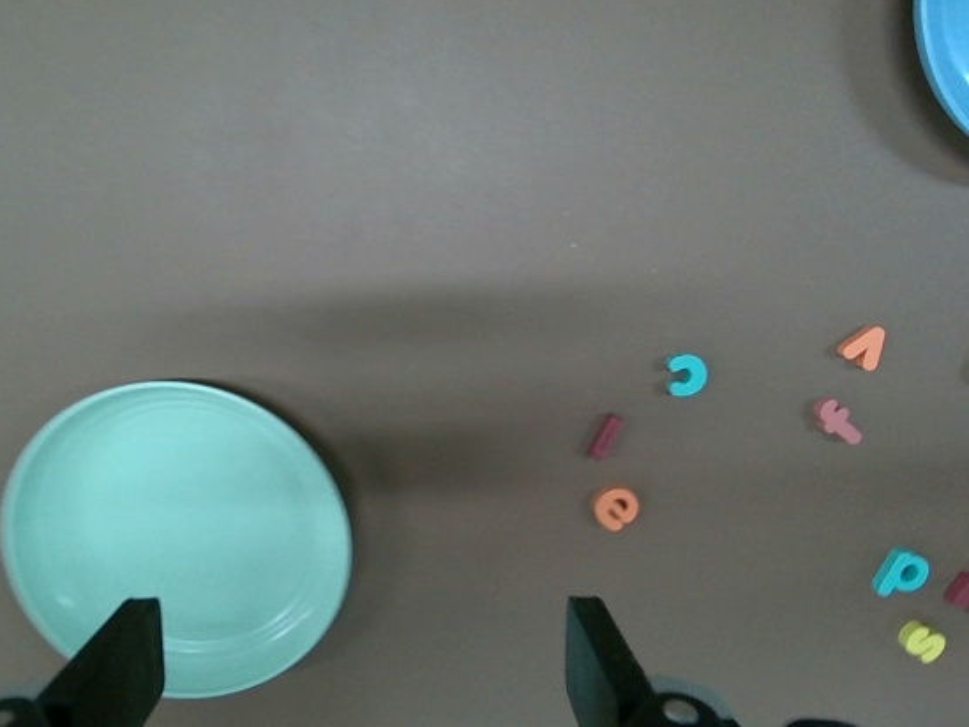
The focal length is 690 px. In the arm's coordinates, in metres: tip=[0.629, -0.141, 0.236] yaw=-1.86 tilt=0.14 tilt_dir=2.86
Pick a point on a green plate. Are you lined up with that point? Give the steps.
Green plate: at (170, 491)
Spot straight below the gripper: (390, 367)
Error right in the image ≈ -0.132 m
Error up in the image ≈ -0.072 m
Image right, in the arm's axes = (cos(yaw), sin(yaw)) = (cos(-1.86), sin(-1.86)) = (-0.285, -0.958)
Image up, in the arm's axes = (-sin(yaw), cos(yaw)) = (0.958, -0.285)
Move = error right × image right + error up × image up = -0.132 × (-0.285, -0.958) + (-0.072) × (0.958, -0.285) = (-0.031, 0.147) m
Goal = tip + move = (0.629, -0.141) + (-0.031, 0.147) = (0.598, 0.006) m
Distance to move = √((-0.031)² + 0.147²) = 0.150 m
Lined up (within 0.02 m)? 0.150 ≥ 0.02, so no
